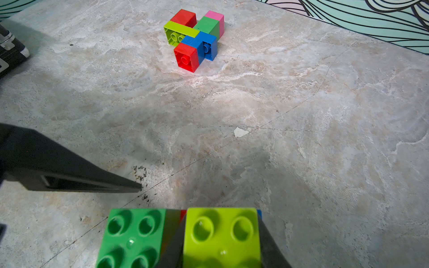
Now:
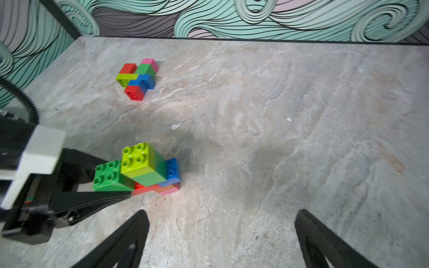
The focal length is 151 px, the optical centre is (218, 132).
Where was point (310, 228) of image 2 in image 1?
on the gripper
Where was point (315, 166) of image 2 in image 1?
out of view
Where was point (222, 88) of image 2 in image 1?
[321, 94]
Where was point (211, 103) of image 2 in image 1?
[302, 112]
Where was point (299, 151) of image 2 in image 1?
out of view
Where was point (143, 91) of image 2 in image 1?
[198, 59]
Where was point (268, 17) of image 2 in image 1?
[411, 7]
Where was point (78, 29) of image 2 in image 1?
out of view
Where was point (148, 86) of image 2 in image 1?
[208, 54]
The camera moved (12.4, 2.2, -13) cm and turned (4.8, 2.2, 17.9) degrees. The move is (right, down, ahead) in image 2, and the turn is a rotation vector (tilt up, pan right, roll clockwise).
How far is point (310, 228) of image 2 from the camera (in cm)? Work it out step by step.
Same point in image 1: it moves with the camera, so can't triangulate
Depth ≈ 8.2 cm
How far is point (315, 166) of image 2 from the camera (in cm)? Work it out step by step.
Same point in image 1: out of view, so can't triangulate
Depth ≈ 27.0 cm
